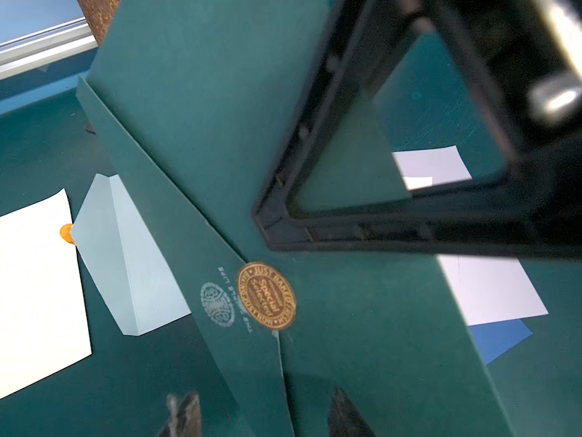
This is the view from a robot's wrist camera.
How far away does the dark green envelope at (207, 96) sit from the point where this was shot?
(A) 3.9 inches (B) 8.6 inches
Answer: (A) 3.9 inches
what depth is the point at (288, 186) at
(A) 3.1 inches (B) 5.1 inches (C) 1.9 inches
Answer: (A) 3.1 inches
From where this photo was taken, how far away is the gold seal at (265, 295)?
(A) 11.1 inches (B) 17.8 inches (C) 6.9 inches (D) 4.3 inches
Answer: (D) 4.3 inches
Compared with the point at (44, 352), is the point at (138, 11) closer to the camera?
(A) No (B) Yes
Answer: (B) Yes
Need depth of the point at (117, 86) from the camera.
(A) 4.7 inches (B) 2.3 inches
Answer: (A) 4.7 inches
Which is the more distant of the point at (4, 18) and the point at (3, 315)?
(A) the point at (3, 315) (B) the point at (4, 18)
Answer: (B) the point at (4, 18)
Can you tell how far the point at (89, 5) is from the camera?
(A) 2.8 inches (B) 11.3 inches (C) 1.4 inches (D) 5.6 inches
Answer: (B) 11.3 inches
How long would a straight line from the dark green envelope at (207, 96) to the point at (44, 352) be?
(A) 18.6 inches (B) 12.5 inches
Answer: (B) 12.5 inches
